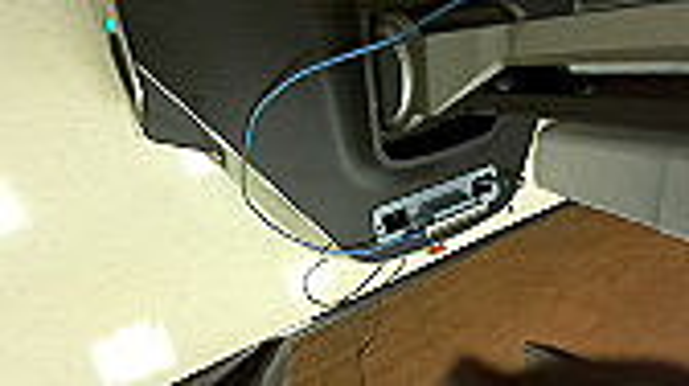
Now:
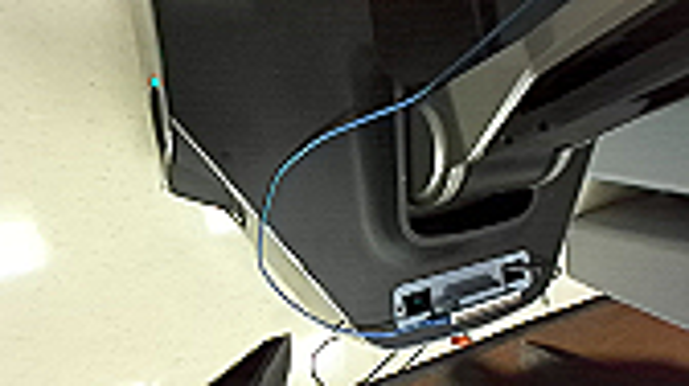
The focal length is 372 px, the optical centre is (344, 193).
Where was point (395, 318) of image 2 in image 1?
[376, 235]
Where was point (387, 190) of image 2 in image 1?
[360, 120]
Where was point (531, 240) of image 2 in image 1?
[497, 154]
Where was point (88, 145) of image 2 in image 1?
[50, 97]
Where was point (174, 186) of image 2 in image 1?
[150, 133]
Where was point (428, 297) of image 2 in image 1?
[404, 215]
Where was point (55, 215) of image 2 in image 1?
[32, 171]
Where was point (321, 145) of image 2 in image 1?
[296, 84]
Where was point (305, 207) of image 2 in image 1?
[283, 143]
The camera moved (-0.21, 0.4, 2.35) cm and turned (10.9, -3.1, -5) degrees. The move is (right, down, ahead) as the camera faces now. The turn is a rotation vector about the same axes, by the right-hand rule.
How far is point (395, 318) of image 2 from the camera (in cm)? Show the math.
Same point in image 1: (376, 235)
Lens distortion: small
With the camera's turn undone = (376, 235) rotated by (-10.9, 3.1, 5) degrees = (391, 313)
Disparity in y = 313 - 318 = -5 px, too small to triangulate
Depth: about 43.7 cm
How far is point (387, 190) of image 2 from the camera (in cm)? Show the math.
Same point in image 1: (360, 120)
Lens distortion: small
With the camera's turn undone = (360, 120) rotated by (-10.9, 3.1, 5) degrees = (383, 194)
Disparity in x = 383 - 387 = -4 px, too small to triangulate
Depth: about 40.6 cm
